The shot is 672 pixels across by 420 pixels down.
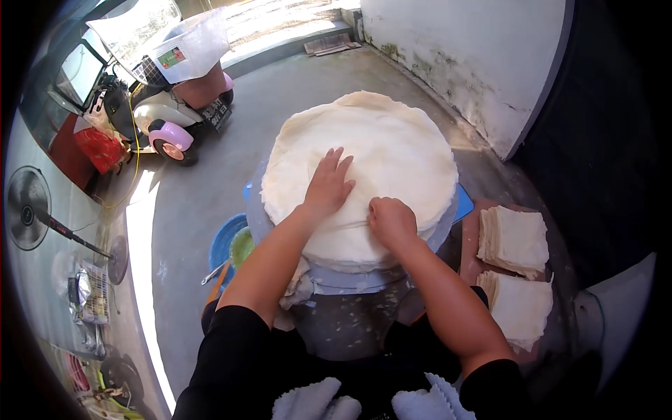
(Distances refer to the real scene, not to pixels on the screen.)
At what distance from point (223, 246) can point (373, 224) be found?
0.702 metres

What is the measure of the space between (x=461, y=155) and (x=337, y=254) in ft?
3.268

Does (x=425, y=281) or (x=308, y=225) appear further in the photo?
(x=308, y=225)

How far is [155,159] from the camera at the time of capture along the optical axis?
1.459 m

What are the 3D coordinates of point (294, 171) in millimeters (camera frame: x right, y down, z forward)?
(-108, -73, 568)

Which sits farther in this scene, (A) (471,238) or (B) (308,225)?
(A) (471,238)

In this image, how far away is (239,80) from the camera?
5.690ft

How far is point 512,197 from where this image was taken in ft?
2.820

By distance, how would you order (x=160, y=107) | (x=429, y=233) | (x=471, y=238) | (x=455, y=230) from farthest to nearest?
(x=160, y=107) > (x=455, y=230) > (x=471, y=238) > (x=429, y=233)

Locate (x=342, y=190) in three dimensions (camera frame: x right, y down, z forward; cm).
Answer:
(1.7, -1.6, 46.5)

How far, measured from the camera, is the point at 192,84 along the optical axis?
0.843m

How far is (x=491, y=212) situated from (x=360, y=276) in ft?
1.616

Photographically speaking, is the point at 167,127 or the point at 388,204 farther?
the point at 167,127

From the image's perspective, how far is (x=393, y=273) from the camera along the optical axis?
476 mm

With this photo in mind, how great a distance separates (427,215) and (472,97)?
38.95 inches

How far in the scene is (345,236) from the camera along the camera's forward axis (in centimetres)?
46.5

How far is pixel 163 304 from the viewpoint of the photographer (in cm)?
76.7

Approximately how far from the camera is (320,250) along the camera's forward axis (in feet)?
1.533

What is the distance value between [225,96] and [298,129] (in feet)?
3.903

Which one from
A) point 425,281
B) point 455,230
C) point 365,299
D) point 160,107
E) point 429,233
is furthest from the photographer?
point 160,107

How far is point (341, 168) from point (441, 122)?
1.029 meters

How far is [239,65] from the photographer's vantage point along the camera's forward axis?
1723mm

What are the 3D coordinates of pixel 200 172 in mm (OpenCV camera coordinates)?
(-887, -174, 1214)
